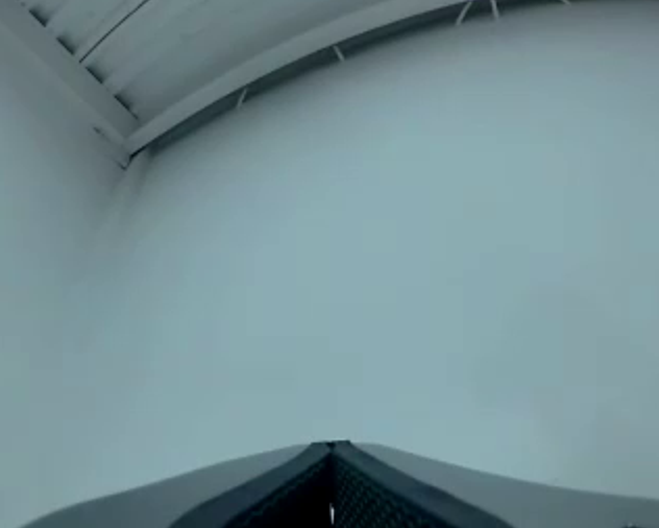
**Question:** Give the depth of the surface at 121,120 relative to the camera. In feet, please. Reply in plain English.
**Answer:** 6.1 ft or so.

**Question:** How much is the distance from the surface at 159,180 to the white wall at pixel 455,234 (feet)? Reply in plain English.
**Answer:** ~5.5 ft

**Question:** Let me know how far beyond the white wall at pixel 455,234 the surface at 159,180 sits along the viewing direction. In feet, please. Reply in plain English.
**Answer:** 3.0 ft behind.

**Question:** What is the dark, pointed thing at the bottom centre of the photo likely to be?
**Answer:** The gripper's fingers

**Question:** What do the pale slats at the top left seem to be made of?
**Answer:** Painted metal or wood

**Question:** As seen in the photo, which lies farther from the camera: the surface at 430,176 or the surface at 78,351? Reply in plain English.
**Answer:** the surface at 78,351

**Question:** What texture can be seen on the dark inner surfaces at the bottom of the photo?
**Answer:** They have a fine grid of small bumps or dots.

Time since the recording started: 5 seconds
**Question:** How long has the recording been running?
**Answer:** The recording has been running for 5 seconds.

